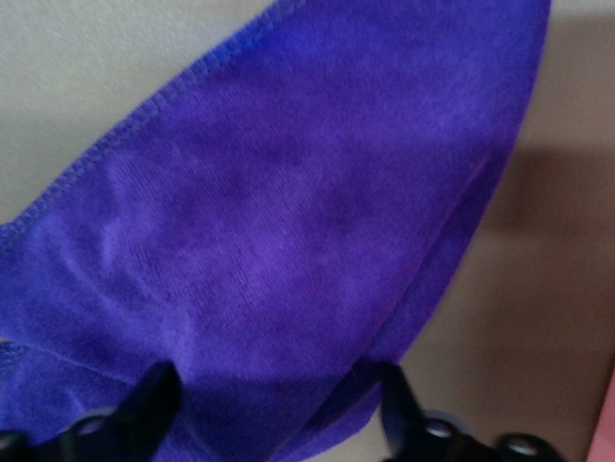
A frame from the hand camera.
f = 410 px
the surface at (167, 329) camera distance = 14.6 cm
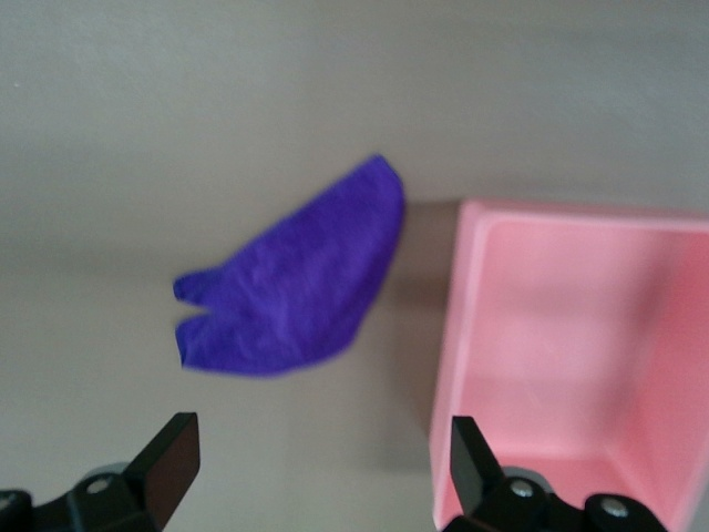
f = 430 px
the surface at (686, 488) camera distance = 40.6 cm
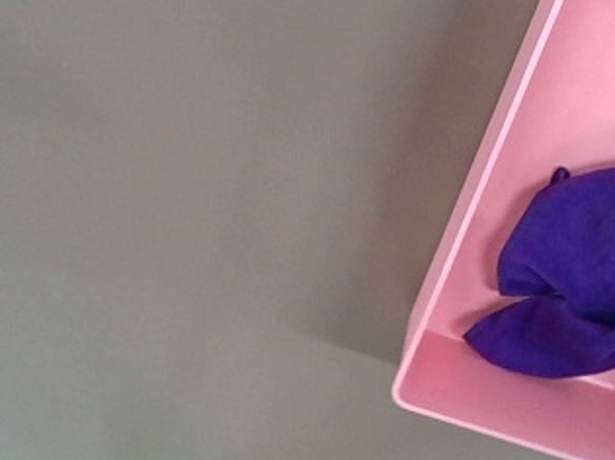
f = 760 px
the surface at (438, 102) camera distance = 54.2 cm
